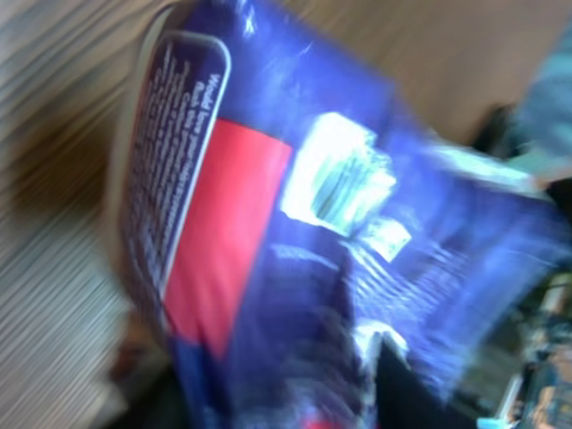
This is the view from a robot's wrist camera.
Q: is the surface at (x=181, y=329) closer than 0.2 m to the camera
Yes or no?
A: yes
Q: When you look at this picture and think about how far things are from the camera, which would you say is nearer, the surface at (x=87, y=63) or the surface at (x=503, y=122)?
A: the surface at (x=87, y=63)
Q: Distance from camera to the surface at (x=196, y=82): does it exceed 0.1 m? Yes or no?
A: no
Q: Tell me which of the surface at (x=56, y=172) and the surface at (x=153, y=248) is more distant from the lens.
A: the surface at (x=56, y=172)
